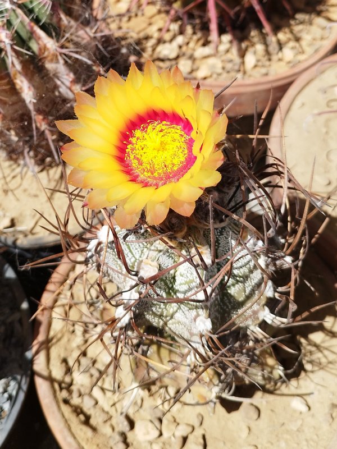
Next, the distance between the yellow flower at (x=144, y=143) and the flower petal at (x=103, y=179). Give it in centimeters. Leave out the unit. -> 3
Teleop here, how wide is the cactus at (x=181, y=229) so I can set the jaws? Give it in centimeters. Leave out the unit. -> 10
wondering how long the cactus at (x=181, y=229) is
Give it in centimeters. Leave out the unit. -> 14
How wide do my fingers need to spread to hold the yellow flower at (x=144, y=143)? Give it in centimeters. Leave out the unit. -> 6
